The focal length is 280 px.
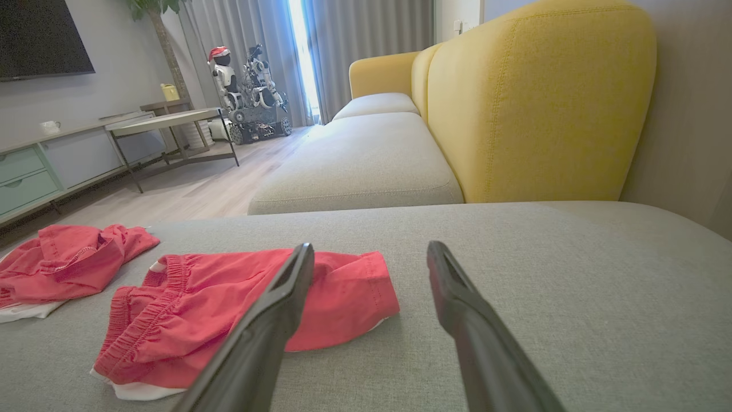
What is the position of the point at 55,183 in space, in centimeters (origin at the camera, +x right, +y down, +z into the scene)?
(-206.0, -30.0, 176.8)

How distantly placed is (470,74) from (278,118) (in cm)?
323.8

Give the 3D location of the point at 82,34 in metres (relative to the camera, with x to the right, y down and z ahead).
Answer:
(-2.378, -1.634, 2.186)

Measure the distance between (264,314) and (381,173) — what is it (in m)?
0.678

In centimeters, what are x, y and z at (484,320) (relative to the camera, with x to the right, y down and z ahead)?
(3.1, 2.4, 7.3)

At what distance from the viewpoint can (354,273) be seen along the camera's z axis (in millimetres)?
234

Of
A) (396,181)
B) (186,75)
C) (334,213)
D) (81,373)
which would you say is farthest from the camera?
(186,75)

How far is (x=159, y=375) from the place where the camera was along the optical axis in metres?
0.238

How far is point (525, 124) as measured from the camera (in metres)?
0.529

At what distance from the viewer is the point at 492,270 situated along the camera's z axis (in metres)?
0.314

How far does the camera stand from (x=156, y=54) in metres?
2.964

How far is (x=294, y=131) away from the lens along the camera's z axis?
3.590m

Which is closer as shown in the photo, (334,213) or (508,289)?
(508,289)

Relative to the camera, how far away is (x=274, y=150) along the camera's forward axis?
9.085ft

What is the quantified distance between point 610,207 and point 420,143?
1.975 ft

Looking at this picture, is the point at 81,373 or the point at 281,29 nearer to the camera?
the point at 81,373

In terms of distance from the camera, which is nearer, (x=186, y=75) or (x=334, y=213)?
(x=334, y=213)

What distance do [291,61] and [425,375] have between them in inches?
161.00

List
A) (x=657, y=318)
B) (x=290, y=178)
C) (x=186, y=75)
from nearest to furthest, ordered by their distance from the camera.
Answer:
1. (x=657, y=318)
2. (x=290, y=178)
3. (x=186, y=75)

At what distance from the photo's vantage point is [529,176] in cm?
57.6

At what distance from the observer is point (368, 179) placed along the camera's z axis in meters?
0.716

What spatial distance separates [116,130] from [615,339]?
2618 millimetres

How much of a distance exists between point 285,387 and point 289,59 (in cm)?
408.0
